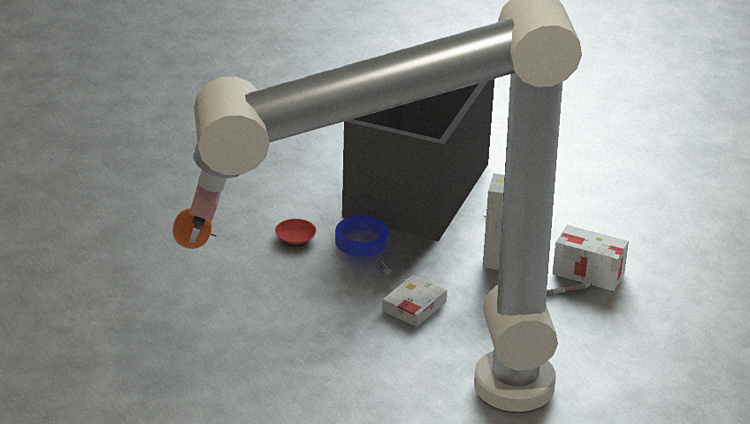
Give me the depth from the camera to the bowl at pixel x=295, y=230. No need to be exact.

3.6 m

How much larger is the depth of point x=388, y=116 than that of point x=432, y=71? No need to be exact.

0.9 m

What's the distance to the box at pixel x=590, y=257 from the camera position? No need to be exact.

3.4 m

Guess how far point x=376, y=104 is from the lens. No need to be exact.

2.8 m

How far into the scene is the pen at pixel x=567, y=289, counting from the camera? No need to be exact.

3.4 m

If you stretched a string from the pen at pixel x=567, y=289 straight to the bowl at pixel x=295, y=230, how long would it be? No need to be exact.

0.5 m

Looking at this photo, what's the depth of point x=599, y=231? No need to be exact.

3.6 m

